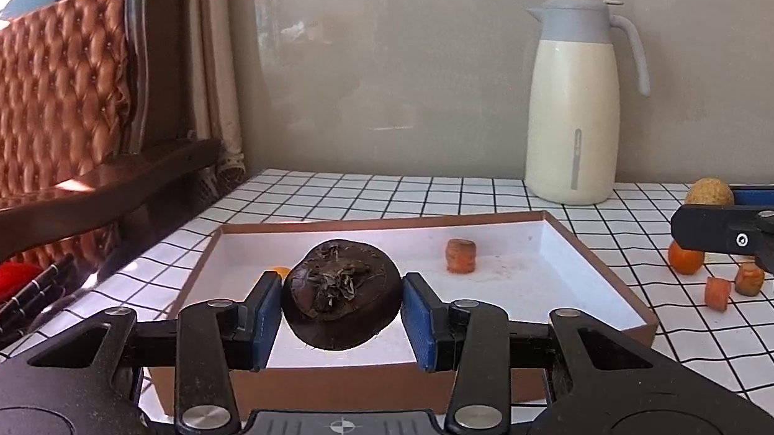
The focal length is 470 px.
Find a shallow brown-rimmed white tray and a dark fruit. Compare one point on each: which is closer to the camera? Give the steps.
Shallow brown-rimmed white tray: at (534, 268), depth ≈ 41.0 cm
Dark fruit: at (341, 296), depth ≈ 13.2 cm
Depths: 13.2 < 41.0
Answer: dark fruit
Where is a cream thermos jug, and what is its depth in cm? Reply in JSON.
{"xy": [572, 144], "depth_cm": 53.4}
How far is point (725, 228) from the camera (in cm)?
13.0
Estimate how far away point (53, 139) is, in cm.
66.4
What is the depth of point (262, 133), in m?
0.812
